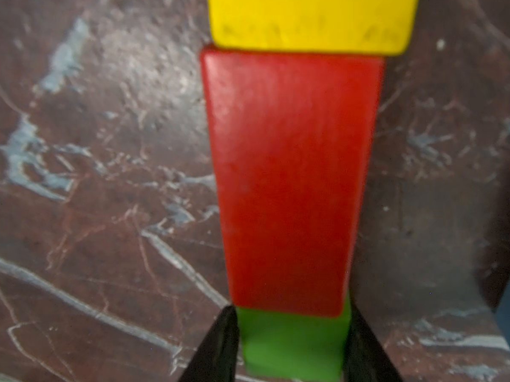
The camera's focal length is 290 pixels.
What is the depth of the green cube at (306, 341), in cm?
8.8
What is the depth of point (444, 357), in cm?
10.3
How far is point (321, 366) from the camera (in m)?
0.086
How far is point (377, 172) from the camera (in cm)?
7.0
